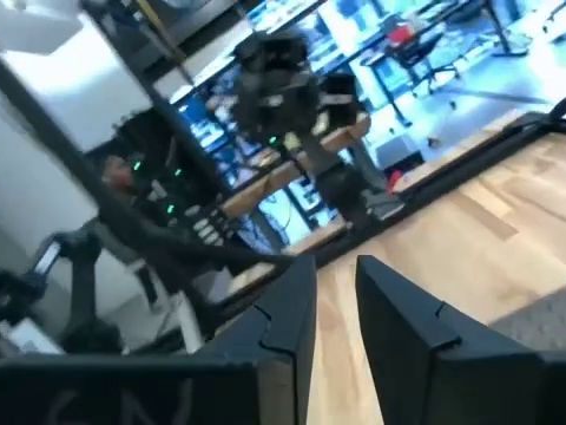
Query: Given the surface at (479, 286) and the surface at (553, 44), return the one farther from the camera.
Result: My answer is the surface at (553, 44).
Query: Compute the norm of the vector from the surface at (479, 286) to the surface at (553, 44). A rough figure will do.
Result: I'd say 422 cm.
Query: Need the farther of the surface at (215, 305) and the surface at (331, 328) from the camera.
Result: The surface at (215, 305) is further away.
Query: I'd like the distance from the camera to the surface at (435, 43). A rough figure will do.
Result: 390 cm or so.
